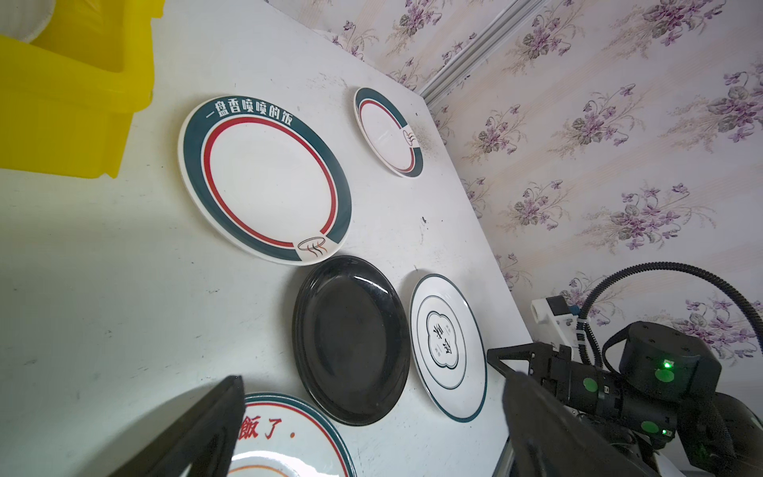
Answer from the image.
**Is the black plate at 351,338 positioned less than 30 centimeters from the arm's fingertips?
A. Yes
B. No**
A.

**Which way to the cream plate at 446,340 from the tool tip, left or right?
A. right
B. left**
A.

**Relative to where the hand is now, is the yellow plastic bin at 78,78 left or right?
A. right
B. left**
B.

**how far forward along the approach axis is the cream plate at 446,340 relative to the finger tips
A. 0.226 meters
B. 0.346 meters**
A.

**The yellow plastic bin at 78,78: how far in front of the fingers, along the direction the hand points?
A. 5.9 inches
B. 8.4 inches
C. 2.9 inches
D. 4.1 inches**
C.

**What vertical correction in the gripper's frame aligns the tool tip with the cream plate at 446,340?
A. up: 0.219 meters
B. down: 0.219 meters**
B.

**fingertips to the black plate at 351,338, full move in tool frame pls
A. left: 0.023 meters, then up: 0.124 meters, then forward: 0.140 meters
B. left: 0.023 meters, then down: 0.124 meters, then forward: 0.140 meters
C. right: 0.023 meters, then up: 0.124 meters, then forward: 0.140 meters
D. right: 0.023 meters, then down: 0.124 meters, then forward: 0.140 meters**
B.

